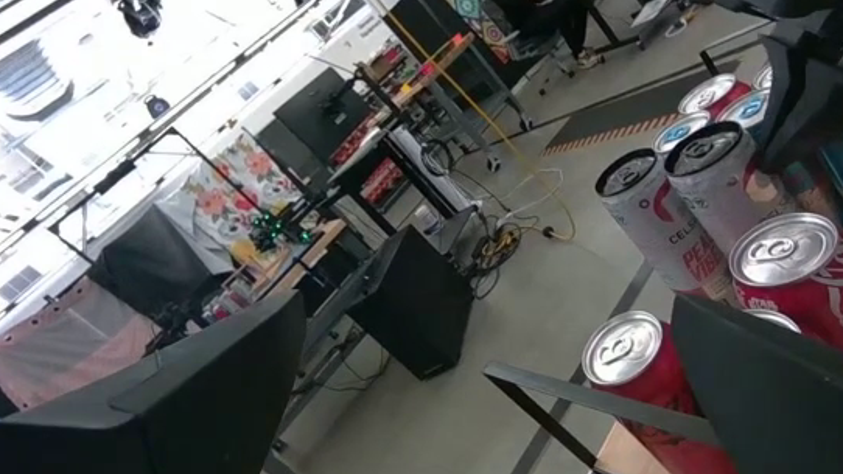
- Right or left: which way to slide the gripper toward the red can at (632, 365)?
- Right.
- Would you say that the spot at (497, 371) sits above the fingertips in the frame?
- No.
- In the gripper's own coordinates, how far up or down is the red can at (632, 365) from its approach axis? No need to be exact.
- Down by 0.12 m.
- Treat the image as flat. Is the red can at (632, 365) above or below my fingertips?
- Below.
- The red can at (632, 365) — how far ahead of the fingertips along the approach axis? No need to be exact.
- 0.15 m.
